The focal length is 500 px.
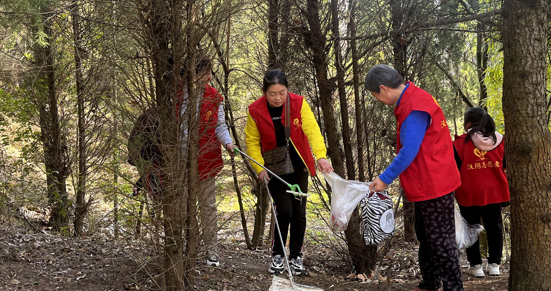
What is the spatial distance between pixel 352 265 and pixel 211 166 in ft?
6.44

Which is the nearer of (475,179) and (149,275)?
(149,275)

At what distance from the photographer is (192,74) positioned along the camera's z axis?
3493 mm

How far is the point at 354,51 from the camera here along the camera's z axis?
5.00 m

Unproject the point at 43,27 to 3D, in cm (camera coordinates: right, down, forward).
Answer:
(-226, -116, 507)

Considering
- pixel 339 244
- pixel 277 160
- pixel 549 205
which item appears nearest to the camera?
pixel 549 205

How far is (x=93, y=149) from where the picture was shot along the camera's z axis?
7.75 metres

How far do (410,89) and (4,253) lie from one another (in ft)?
12.5

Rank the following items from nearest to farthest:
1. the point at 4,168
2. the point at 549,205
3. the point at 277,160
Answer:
the point at 549,205 < the point at 277,160 < the point at 4,168

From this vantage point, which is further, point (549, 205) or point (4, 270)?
point (4, 270)

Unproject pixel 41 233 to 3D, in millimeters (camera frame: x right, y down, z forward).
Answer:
(-2660, 998, 5943)

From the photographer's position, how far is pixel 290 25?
4.93 metres

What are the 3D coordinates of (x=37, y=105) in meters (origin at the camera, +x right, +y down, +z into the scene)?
(-3.39, -0.58, 7.41)

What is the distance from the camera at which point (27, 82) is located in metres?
7.37

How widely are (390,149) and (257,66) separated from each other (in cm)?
194

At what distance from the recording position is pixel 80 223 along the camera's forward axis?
25.5ft

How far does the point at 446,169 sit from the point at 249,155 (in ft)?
5.57

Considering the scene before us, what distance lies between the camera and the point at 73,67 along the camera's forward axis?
735 centimetres

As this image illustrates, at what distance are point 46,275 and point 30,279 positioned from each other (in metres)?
0.13

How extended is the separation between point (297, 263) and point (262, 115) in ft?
4.58

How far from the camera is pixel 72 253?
4.87m

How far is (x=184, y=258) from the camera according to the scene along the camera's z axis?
12.1ft

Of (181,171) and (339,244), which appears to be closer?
(181,171)
